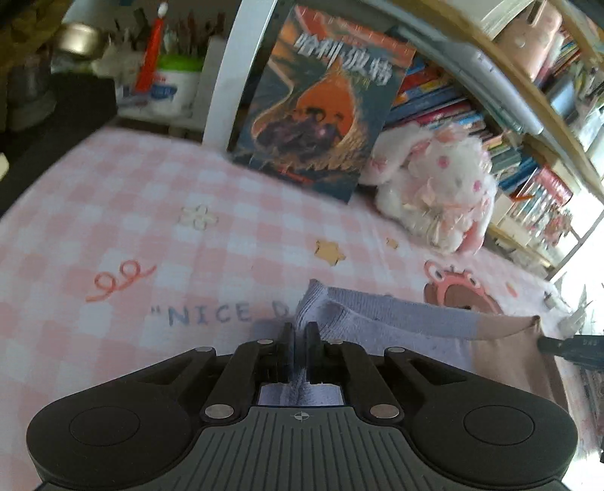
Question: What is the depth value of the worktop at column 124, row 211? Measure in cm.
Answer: Approximately 21.6 cm

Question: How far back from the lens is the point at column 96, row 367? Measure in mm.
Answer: Approximately 126 mm

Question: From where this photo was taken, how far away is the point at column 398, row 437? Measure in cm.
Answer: Approximately 4.9 cm

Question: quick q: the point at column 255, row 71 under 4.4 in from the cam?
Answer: No

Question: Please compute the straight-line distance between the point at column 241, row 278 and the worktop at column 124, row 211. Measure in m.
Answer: Approximately 0.130 m

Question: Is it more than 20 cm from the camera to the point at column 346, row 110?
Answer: Yes

